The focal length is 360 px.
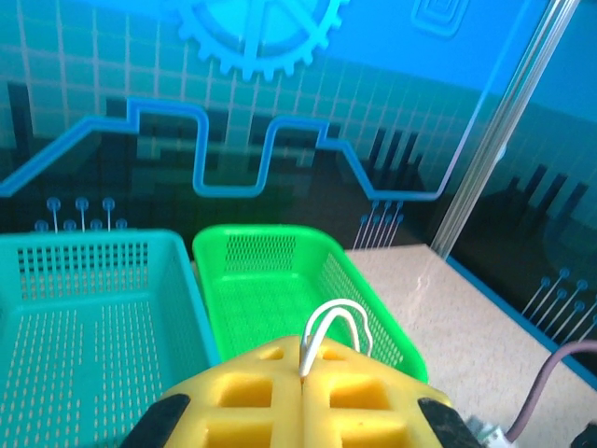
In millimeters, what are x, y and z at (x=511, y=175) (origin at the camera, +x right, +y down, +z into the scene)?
(487, -111, 823)

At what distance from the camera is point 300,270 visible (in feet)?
2.345

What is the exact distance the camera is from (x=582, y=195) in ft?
2.296

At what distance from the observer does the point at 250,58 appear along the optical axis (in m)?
0.550

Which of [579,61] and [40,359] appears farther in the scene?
[579,61]

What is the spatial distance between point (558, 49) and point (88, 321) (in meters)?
0.987

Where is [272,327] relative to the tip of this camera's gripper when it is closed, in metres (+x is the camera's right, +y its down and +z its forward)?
(-0.043, 0.134, 0.497)

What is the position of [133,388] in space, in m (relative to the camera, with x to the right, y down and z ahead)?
(-0.206, 0.206, 0.450)

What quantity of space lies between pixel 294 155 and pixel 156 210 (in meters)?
0.261

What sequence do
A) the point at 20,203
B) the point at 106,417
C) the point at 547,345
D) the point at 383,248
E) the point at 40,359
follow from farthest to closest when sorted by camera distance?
1. the point at 383,248
2. the point at 547,345
3. the point at 20,203
4. the point at 40,359
5. the point at 106,417

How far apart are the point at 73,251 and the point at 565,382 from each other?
33.38 inches

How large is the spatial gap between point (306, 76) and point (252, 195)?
0.230 m

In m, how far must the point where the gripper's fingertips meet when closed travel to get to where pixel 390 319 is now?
0.468

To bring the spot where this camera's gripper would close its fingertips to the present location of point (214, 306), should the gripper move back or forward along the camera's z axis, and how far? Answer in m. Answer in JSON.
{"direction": "forward", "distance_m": 0.379}

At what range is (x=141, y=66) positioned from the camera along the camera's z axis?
496 mm

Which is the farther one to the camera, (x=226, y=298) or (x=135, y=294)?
(x=226, y=298)

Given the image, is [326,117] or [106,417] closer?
[106,417]

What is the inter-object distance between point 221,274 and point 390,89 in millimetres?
465

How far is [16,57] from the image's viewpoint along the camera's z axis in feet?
1.431

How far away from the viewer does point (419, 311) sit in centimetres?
72.3

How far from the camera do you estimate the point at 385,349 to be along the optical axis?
0.517m

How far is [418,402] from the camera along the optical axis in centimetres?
6.2

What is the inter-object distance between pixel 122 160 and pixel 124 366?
0.972 feet

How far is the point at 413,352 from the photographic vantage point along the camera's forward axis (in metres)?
0.482

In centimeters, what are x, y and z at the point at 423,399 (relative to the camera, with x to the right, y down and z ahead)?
(2.2, 3.0, 6.3)

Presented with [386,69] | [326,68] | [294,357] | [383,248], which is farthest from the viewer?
[383,248]

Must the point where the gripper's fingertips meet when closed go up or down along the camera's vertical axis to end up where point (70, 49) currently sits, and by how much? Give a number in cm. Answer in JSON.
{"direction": "up", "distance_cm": 25.4}
